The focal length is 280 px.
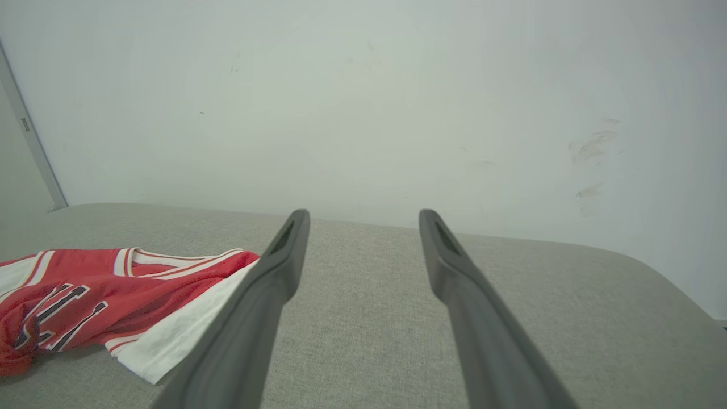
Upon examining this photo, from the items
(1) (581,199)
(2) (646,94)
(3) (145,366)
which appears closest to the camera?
(3) (145,366)

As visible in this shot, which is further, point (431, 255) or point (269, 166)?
point (269, 166)

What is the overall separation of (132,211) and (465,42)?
71.2cm

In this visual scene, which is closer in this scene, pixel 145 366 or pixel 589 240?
pixel 145 366

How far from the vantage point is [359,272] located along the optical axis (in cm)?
33.9

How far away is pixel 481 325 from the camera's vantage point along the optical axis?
6.5 centimetres

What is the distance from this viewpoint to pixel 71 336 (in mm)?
222

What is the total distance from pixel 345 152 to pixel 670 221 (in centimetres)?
71.0

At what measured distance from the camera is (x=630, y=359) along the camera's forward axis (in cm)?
23.5

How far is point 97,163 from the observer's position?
2.552ft

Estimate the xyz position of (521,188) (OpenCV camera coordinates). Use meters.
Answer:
(0.337, -0.028, 0.583)

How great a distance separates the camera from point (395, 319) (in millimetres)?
273

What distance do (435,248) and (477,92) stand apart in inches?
21.03

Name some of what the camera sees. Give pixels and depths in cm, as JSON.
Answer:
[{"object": "garment", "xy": [113, 289], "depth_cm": 26.6}]

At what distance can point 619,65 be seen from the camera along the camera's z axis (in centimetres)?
46.7

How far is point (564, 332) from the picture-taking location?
26.3 centimetres

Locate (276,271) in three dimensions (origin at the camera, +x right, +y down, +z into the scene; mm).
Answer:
(-25, 20, 80)

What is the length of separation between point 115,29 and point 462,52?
30.59 inches
